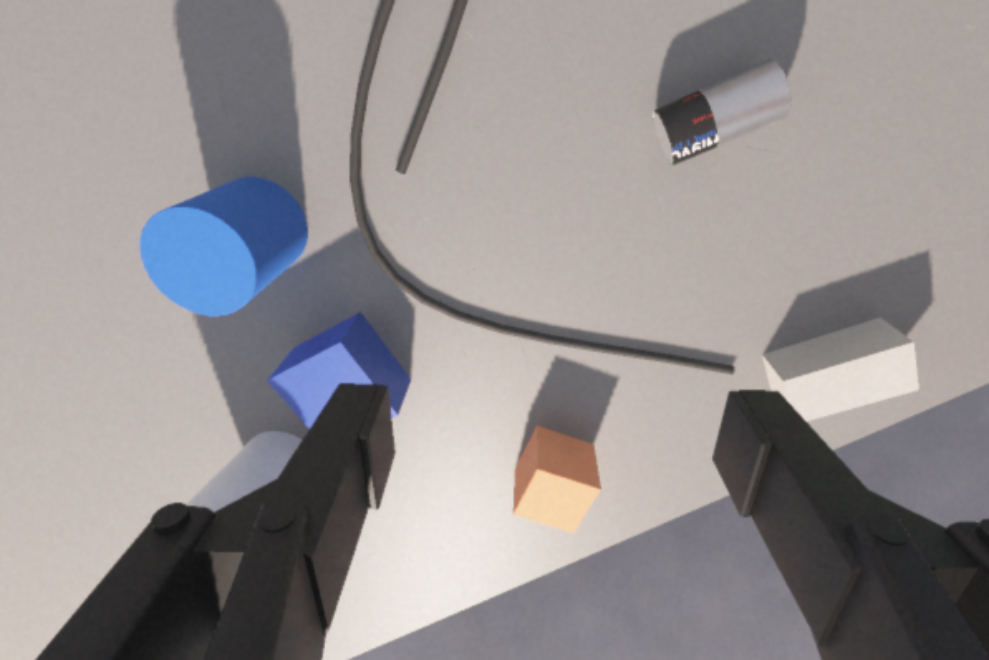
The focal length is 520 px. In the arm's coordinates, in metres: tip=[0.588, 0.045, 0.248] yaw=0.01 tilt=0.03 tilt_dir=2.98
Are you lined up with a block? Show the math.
Block: pixel (337, 363)
Going straight down, the gripper lands at: (541, 207)
Gap right in the picture ~ -0.105 m
Gap up in the picture ~ -0.075 m
Picture right, in the arm's axes = (cos(yaw), sin(yaw)) = (cos(0.01), sin(0.01)) = (1.000, 0.010)
Picture up, in the arm's axes = (-sin(yaw), cos(yaw)) = (-0.010, 1.000)
Move = gap right * picture right + gap up * picture up = -0.105 * (1.000, 0.010) + (-0.075) * (-0.010, 1.000) = (-0.104, -0.076) m
New position = tip + move = (0.588, 0.045) + (-0.104, -0.076) = (0.484, -0.031) m
Length of the move = sqrt((-0.104)**2 + (-0.076)**2) = 0.129 m
Lined up (within 0.02 m)? 0.129 >= 0.02, so no
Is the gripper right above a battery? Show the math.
Battery: pixel (723, 111)
Going straight down, the gripper lands at: (541, 207)
Gap right in the picture ~ 0.073 m
Gap up in the picture ~ 0.048 m
Picture right, in the arm's axes = (cos(yaw), sin(yaw)) = (cos(0.01), sin(0.01)) = (1.000, 0.010)
Picture up, in the arm's axes = (-sin(yaw), cos(yaw)) = (-0.010, 1.000)
Move = gap right * picture right + gap up * picture up = 0.073 * (1.000, 0.010) + 0.048 * (-0.010, 1.000) = (0.073, 0.049) m
New position = tip + move = (0.588, 0.045) + (0.073, 0.049) = (0.661, 0.094) m
Length of the move = sqrt(0.073**2 + 0.049**2) = 0.088 m
Lined up (within 0.02 m)? 0.088 >= 0.02, so no
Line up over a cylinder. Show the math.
Cylinder: pixel (224, 244)
Going straight down, the gripper lands at: (541, 207)
Gap right in the picture ~ -0.135 m
Gap up in the picture ~ -0.003 m
Picture right, in the arm's axes = (cos(yaw), sin(yaw)) = (cos(0.01), sin(0.01)) = (1.000, 0.010)
Picture up, in the arm's axes = (-sin(yaw), cos(yaw)) = (-0.010, 1.000)
Move = gap right * picture right + gap up * picture up = -0.135 * (1.000, 0.010) + (-0.003) * (-0.010, 1.000) = (-0.135, -0.004) m
New position = tip + move = (0.588, 0.045) + (-0.135, -0.004) = (0.453, 0.041) m
Length of the move = sqrt((-0.135)**2 + (-0.004)**2) = 0.135 m
Lined up before moving (within 0.02 m)? 0.135 >= 0.02, so no
